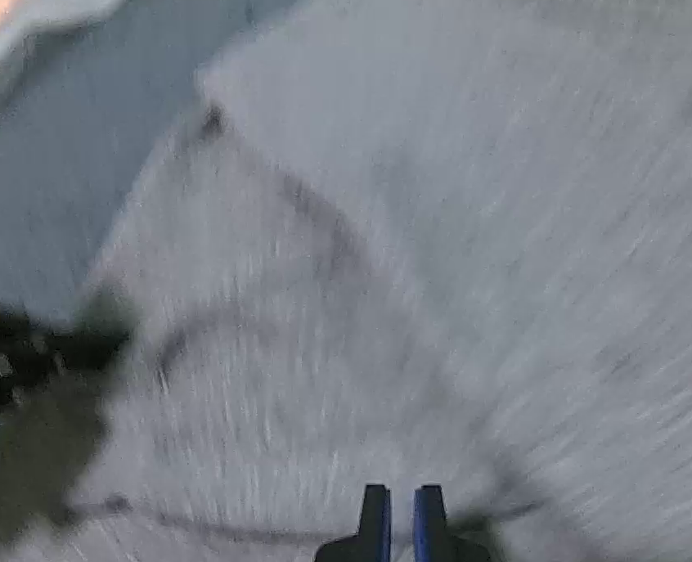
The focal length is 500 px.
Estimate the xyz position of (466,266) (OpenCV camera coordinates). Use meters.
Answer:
(0.042, -0.006, 0.175)

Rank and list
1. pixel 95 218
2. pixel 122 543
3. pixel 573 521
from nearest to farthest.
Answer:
pixel 573 521
pixel 122 543
pixel 95 218

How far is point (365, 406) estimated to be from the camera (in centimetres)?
16.5

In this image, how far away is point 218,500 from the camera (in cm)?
16.6

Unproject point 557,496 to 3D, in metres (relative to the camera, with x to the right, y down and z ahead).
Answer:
(0.059, 0.059, 0.123)

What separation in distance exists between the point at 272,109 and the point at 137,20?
645 mm

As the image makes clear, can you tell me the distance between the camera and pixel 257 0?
1.634 ft

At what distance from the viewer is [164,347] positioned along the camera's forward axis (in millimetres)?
225

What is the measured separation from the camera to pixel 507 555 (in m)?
0.12

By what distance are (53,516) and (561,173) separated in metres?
0.27

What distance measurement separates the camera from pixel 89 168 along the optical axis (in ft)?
1.30

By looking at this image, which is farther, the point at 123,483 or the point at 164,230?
the point at 164,230

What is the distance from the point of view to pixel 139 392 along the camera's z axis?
215mm

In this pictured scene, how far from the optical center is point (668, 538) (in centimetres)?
10.2

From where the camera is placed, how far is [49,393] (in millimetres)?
245

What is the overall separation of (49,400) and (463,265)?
22.8cm

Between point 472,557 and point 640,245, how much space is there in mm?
122

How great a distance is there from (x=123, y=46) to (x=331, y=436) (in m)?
0.71

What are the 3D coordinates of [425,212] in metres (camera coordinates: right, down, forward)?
(0.031, -0.028, 0.198)

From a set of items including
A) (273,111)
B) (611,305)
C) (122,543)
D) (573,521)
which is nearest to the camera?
(573,521)

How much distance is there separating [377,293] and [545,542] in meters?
0.11

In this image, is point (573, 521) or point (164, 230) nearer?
point (573, 521)

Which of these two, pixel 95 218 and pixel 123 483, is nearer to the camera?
pixel 123 483
